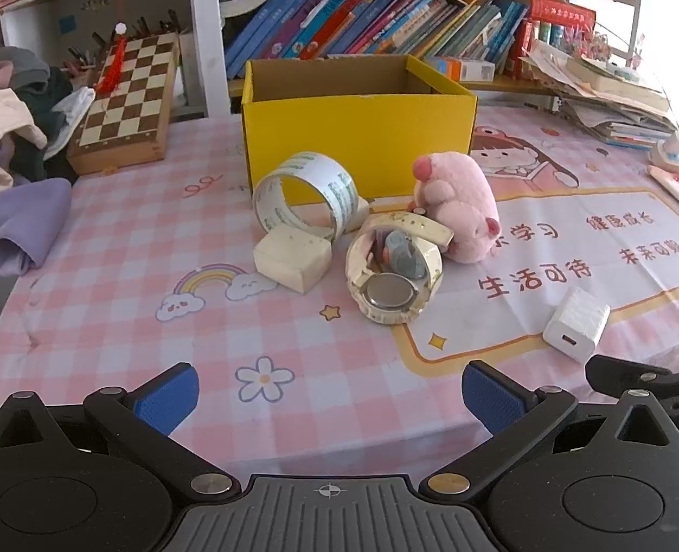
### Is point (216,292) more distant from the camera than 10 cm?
yes

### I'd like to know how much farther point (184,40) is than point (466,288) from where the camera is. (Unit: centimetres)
It's 26.8 cm farther away.

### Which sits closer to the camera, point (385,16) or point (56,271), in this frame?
The closer one is point (56,271).

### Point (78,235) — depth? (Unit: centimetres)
It's 38.6 cm away.

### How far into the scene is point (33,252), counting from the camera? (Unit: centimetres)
The depth is 32.9 cm.

